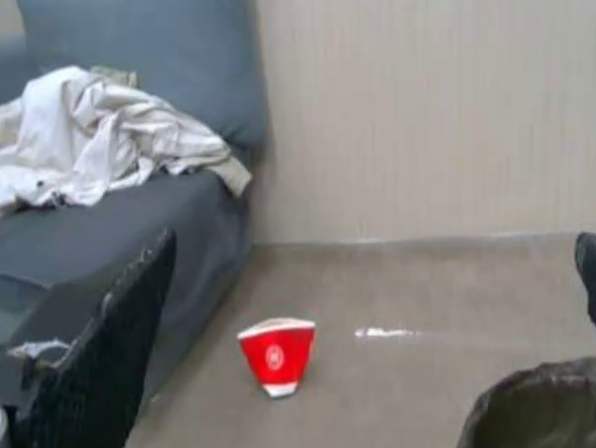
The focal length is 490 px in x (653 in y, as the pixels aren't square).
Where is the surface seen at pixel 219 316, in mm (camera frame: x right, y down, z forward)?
(-198, 179, 1259)

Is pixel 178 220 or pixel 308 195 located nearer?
pixel 178 220

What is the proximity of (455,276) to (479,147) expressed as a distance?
1.014 feet

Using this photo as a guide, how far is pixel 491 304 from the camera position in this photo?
1.16 m

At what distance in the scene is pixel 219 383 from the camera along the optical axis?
3.368 ft

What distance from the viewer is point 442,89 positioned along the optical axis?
54.23 inches

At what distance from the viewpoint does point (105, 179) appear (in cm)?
113.5

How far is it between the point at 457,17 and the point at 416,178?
0.35m

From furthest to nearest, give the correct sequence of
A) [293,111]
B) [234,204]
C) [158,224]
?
[293,111], [234,204], [158,224]

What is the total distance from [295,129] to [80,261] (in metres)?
0.78

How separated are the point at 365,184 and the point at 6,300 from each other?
0.97 metres

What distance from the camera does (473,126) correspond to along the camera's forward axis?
54.62 inches

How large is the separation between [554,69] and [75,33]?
1.29m

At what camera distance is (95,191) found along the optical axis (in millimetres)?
1106

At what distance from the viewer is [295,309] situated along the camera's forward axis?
1249mm

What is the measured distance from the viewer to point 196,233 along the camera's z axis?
1.09 meters

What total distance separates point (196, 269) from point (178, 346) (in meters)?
0.13

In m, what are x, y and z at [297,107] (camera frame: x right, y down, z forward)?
(0.000, -0.256, 1.464)

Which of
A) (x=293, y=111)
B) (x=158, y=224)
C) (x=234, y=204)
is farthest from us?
(x=293, y=111)

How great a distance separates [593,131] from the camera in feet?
4.37

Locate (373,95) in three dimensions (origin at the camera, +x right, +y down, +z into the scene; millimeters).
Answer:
(221, -276, 1415)

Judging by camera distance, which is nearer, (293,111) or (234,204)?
(234,204)
